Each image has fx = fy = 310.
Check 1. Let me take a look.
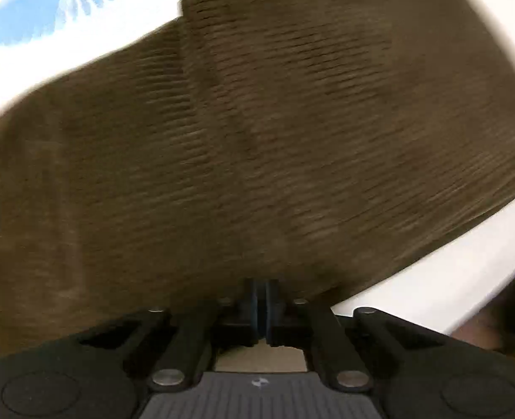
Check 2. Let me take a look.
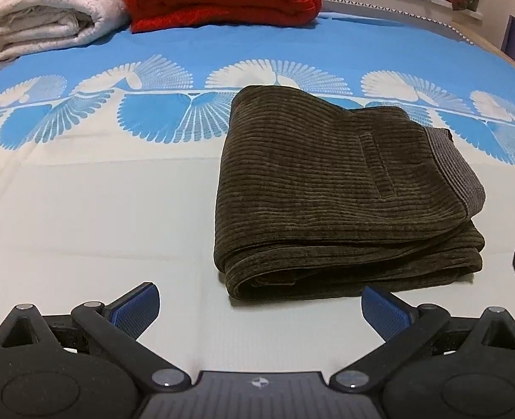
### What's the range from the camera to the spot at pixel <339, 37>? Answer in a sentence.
Relative to the camera, the spot at pixel <339, 37> sits at a depth of 75.7 cm.

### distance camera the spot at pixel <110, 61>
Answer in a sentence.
The estimated depth of the spot at pixel <110, 61> from the camera is 63.0 cm.

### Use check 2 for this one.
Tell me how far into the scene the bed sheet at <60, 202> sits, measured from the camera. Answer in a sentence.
Along the camera's viewing axis, the bed sheet at <60, 202> is 31.7 cm out.

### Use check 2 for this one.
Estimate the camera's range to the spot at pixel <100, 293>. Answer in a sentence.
The spot at pixel <100, 293> has a depth from the camera of 24.3 cm.

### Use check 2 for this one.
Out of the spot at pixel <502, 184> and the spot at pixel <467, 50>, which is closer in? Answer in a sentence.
Between the spot at pixel <502, 184> and the spot at pixel <467, 50>, the one that comes first in depth is the spot at pixel <502, 184>.

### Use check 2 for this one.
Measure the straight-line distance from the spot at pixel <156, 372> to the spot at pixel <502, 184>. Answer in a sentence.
The direct distance between the spot at pixel <156, 372> and the spot at pixel <502, 184> works out to 48.9 cm.

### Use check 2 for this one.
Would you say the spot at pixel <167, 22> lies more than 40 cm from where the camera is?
Yes

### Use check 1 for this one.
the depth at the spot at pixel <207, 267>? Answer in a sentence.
Along the camera's viewing axis, the spot at pixel <207, 267> is 15.9 cm out.

